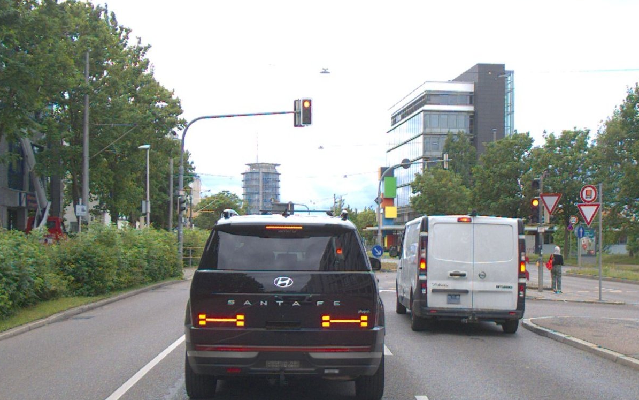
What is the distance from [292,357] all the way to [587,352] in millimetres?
6272

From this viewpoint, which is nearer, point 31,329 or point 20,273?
point 31,329

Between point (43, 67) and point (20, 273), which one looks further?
point (43, 67)

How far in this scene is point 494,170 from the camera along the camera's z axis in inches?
2775

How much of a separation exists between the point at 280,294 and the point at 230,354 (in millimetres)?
646

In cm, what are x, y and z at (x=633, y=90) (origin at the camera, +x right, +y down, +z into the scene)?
(2514, -835, 6961)

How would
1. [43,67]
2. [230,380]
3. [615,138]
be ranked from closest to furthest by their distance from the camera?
[230,380], [43,67], [615,138]

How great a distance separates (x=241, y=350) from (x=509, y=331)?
8.74m

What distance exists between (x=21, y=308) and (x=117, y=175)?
3541 cm

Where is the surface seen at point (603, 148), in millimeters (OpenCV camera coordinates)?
(21930, -3823, 66916)

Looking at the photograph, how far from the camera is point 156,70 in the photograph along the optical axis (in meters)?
56.3

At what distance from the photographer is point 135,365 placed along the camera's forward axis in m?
10.6

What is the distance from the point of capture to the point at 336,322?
7306 mm

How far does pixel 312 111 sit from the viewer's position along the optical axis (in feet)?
105

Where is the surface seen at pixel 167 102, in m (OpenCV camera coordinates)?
(-10.70, -6.49, 61.00)

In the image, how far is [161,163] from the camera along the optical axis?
65.6 m

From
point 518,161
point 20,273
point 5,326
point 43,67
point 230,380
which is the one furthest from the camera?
point 518,161

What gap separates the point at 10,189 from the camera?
47.4 m

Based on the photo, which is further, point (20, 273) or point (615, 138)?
point (615, 138)

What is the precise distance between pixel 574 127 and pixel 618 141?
3.90 meters

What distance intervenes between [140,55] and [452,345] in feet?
150

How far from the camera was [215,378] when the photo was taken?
24.5ft

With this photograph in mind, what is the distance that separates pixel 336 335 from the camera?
23.9 feet
